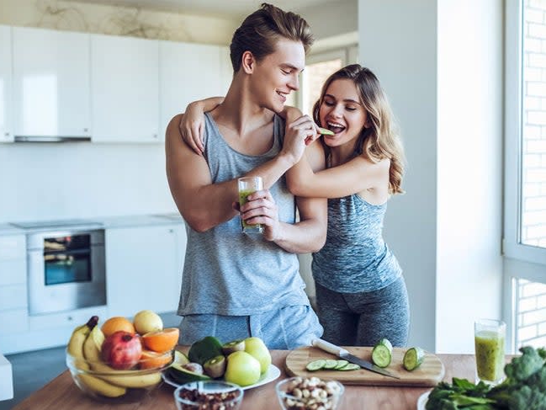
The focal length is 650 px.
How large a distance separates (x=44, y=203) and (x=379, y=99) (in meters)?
4.10

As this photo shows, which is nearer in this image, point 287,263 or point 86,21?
point 287,263

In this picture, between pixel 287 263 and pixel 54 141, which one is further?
pixel 54 141

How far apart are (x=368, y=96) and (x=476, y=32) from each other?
164cm

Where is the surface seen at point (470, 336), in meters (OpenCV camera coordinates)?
(1.14, 0.76, 3.72)

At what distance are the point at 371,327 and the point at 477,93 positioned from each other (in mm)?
1817

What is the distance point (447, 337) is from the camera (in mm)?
3622

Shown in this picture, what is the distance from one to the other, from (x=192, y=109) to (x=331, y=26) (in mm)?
4041

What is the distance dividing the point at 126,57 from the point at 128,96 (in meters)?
0.33

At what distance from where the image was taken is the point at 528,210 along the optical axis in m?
3.59

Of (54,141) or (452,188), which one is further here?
(54,141)

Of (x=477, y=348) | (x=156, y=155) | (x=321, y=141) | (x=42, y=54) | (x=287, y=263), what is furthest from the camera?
(x=156, y=155)

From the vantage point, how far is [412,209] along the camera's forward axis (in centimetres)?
367

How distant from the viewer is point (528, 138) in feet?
11.7

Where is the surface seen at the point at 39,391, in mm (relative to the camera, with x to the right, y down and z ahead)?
(-536, 429, 1482)

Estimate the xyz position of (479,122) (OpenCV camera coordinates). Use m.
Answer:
(1.15, -0.46, 3.60)

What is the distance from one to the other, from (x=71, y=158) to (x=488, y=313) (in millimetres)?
3770

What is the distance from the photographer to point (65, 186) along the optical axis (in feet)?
18.7

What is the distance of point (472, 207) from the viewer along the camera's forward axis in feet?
11.9

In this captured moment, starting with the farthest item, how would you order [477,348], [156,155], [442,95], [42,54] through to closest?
[156,155], [42,54], [442,95], [477,348]

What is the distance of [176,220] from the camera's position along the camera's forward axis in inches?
224

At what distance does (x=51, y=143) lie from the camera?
5.57 meters

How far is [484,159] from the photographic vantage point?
3630 mm
